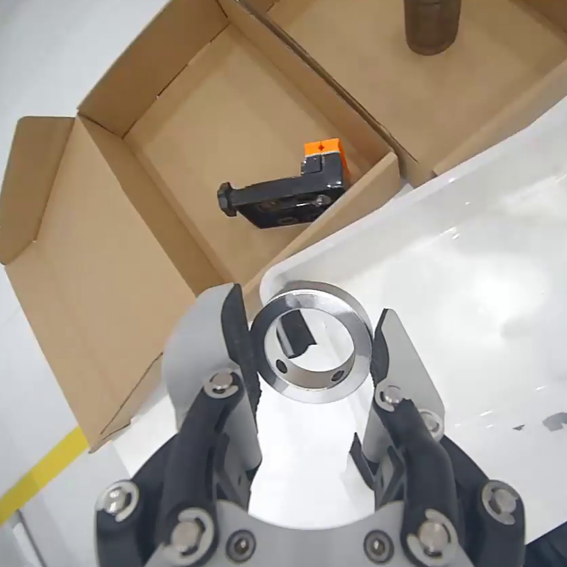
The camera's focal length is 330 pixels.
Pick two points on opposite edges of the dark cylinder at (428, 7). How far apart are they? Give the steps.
True size ~ 5.0 cm
Opposite edges: (403, 7), (460, 7)
Size in the image = 460 - 403 = 57 px
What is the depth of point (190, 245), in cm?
36.2
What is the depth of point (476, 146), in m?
0.239
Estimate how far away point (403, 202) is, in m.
0.222
